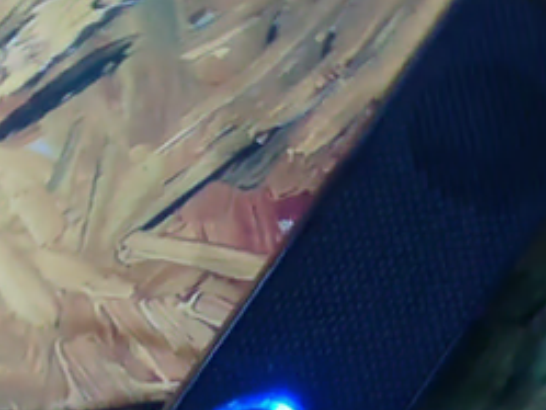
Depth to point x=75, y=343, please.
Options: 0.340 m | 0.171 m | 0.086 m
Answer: 0.340 m
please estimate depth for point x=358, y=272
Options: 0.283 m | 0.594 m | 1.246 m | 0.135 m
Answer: 0.283 m
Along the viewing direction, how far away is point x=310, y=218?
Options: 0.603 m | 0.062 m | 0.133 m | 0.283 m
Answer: 0.283 m
